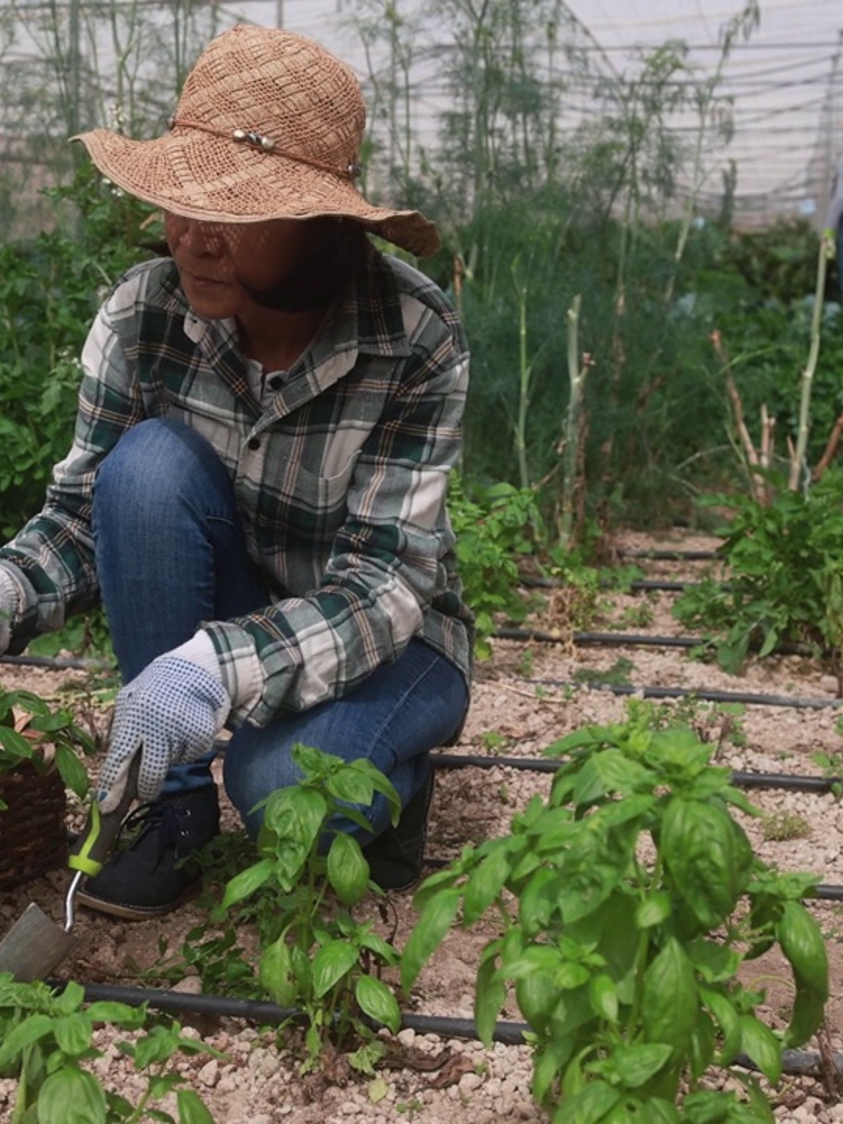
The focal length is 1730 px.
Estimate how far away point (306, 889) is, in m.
2.020
